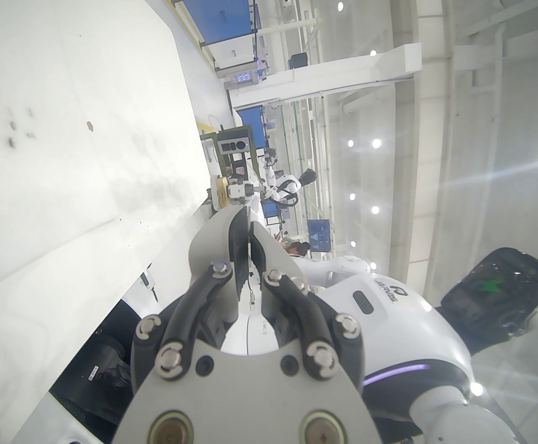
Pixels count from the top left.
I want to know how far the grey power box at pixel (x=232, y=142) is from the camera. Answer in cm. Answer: 38 centimetres.
